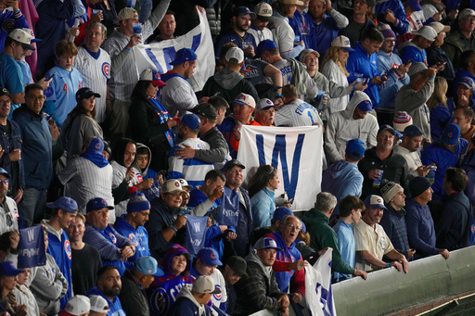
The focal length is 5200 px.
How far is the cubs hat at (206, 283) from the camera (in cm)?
4590.0
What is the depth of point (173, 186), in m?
49.230
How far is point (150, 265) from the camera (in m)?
49.637
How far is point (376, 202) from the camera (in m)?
49.930
